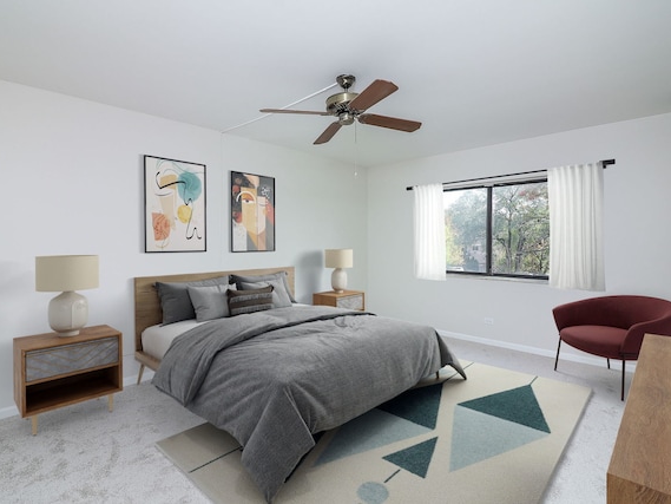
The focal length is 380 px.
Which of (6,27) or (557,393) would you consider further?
(557,393)

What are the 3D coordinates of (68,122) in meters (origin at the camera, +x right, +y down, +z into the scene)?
(-2.21, -1.08, 3.11)

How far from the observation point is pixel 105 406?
2999 mm

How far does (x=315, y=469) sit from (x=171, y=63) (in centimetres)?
275

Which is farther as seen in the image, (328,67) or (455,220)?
(455,220)

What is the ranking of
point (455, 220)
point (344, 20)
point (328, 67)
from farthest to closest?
point (455, 220) > point (328, 67) > point (344, 20)

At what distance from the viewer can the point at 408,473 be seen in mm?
2098

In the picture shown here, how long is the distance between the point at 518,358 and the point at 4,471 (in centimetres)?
442

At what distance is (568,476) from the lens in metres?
2.10

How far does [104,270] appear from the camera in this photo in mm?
3332

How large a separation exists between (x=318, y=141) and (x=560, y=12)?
185 cm

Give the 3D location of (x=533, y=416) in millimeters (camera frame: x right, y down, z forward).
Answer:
(1459, 1207, 2778)

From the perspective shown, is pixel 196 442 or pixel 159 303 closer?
pixel 196 442

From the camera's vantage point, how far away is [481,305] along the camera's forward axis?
4.79 meters

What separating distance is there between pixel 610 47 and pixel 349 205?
3.70 metres

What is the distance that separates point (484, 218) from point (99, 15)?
439 centimetres

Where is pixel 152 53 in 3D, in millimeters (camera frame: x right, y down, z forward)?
(-1184, -1283, 2432)

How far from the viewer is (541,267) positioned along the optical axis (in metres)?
4.43

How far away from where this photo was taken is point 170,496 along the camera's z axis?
193cm

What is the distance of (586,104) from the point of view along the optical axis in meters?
3.30

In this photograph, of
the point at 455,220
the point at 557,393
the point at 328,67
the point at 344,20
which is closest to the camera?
the point at 344,20

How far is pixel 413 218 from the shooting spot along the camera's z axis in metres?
5.40

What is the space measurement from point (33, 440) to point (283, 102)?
3053 millimetres
